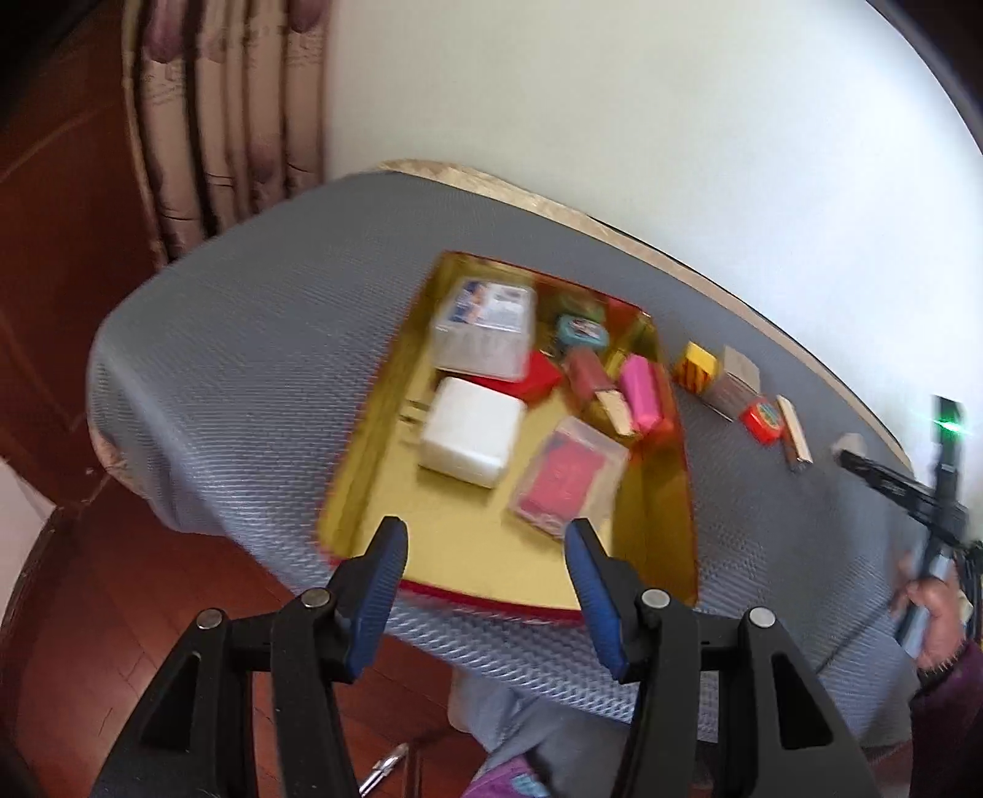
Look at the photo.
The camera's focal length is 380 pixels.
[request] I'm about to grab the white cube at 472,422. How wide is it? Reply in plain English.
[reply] roughly 4.8cm
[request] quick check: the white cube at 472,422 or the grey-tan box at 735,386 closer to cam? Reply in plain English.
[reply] The white cube is nearer the lens.
